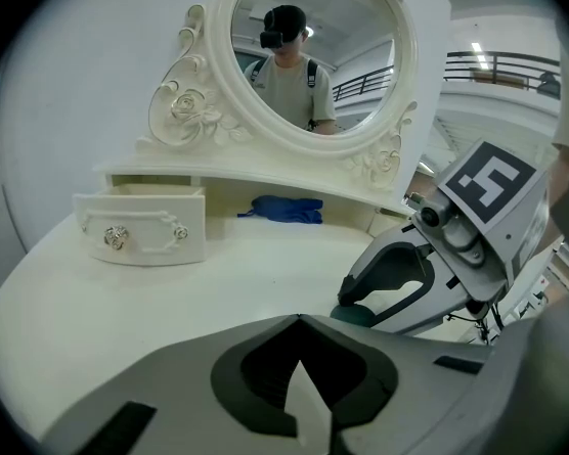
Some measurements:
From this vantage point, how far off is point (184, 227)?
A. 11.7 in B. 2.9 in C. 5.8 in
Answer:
C.
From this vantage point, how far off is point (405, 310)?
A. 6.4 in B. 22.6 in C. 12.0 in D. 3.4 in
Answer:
D.
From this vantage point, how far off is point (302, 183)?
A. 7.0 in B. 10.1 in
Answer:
B.
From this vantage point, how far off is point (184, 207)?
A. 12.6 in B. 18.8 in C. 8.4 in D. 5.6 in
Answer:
D.
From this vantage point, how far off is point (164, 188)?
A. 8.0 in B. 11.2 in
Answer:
A.
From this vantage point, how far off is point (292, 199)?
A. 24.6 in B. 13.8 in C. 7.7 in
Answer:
B.
